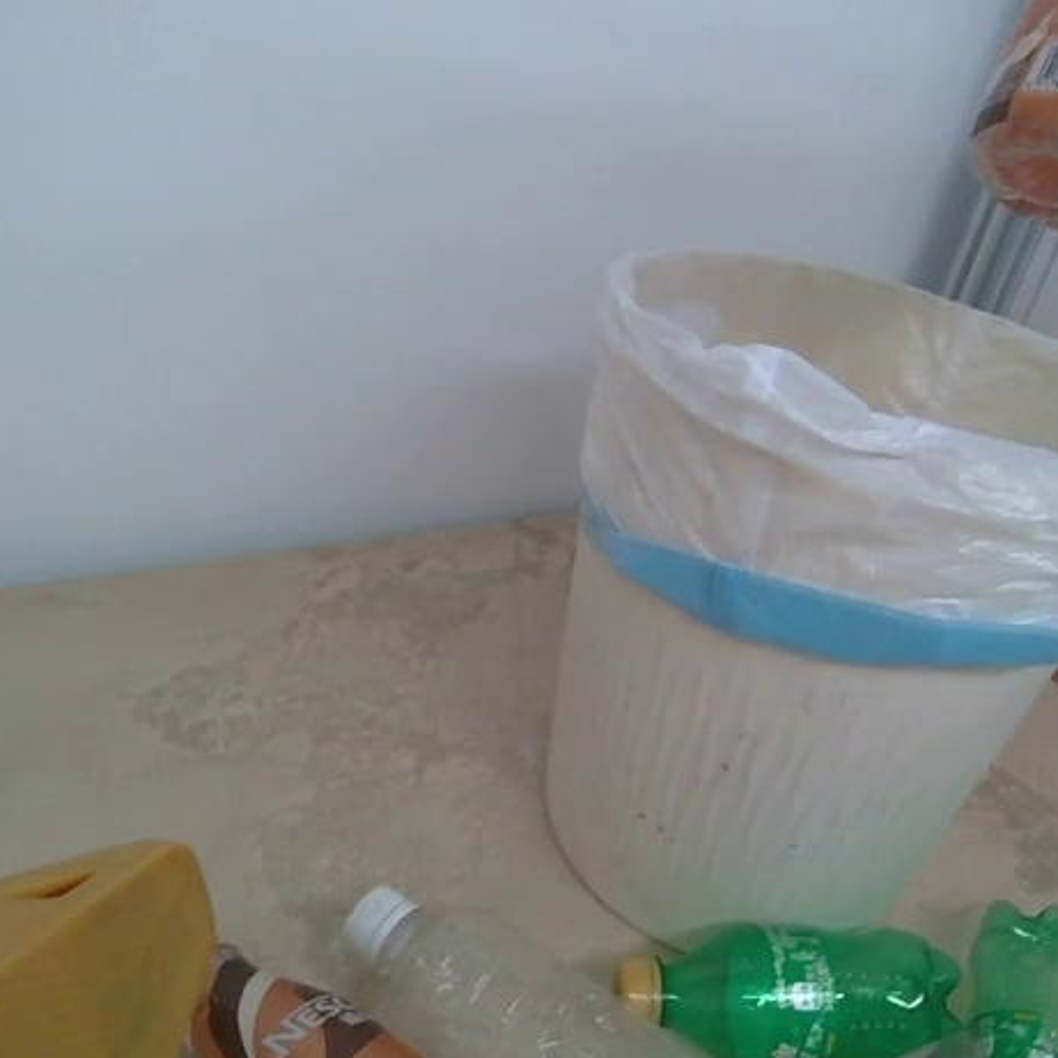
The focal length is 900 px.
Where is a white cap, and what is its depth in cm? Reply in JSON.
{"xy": [384, 905], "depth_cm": 39.5}
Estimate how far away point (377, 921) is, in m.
0.39
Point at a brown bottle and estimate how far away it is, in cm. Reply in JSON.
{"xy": [271, 1038], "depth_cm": 32.7}
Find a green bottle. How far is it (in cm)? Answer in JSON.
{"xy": [776, 999], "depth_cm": 38.4}
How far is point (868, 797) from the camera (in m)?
0.38
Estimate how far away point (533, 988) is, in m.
0.36
